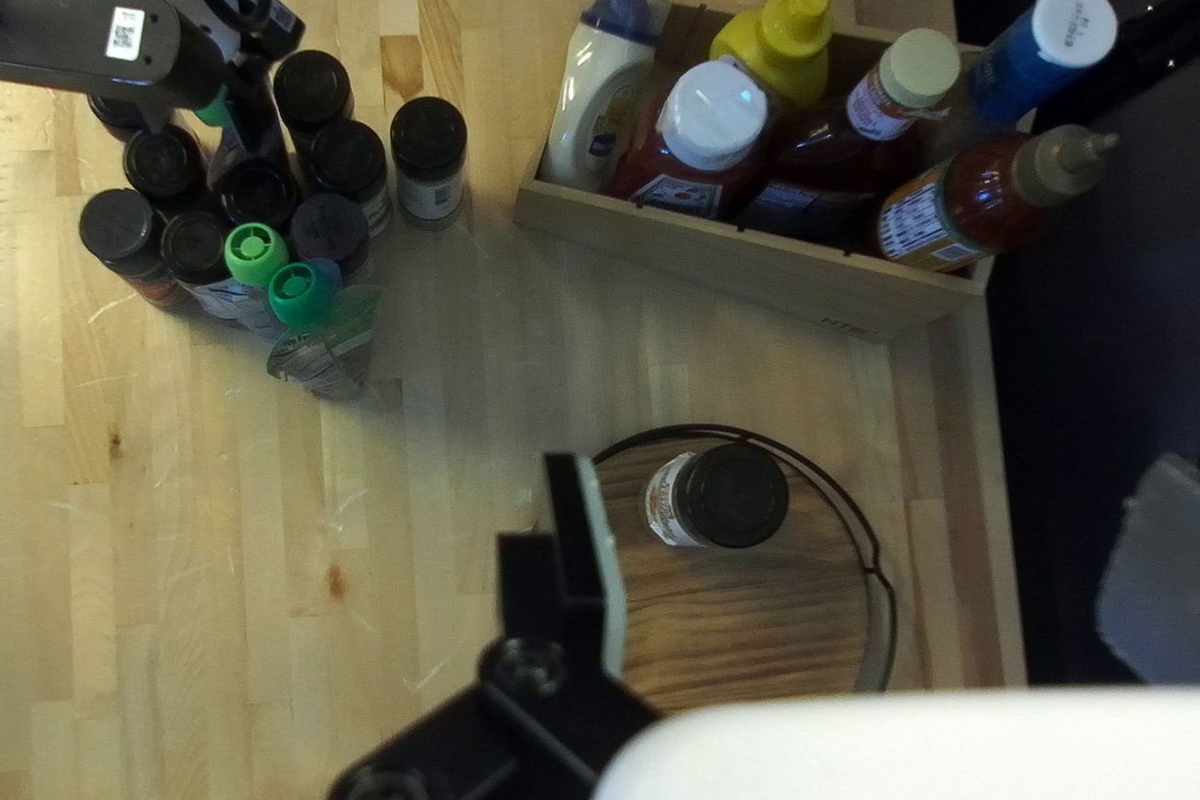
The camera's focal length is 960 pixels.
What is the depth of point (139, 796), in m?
0.622
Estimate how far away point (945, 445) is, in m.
0.658
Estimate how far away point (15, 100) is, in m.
0.656
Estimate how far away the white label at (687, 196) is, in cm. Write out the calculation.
True span ≈ 4.8 cm
Endpoints: (640, 188), (718, 202)
Apparent span = √((718 - 640)² + (202 - 188)²) = 79 px
Distance from the camera = focal length × true span / apparent span = 960 × 4.8 / 79 = 58.3 cm
